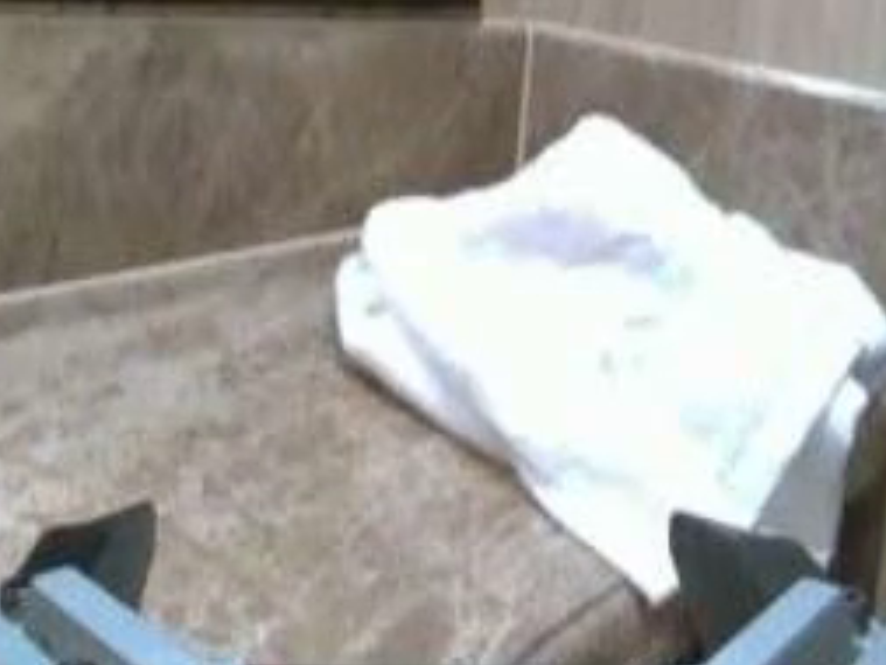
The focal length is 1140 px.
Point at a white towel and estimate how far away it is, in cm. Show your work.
Position in the image: (611, 330)
Opposite edges: (451, 196), (840, 506)
Size in the image = sqrt((840 - 451)^2 + (506 - 196)^2) = 497 px
Actual size: about 21.2 cm
Depth = focal length * actual size / size in the image = 1140 * 21.2 / 497 = 48.6 cm
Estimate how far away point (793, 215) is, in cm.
81.1
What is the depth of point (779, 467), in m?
0.435
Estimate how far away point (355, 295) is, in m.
0.588
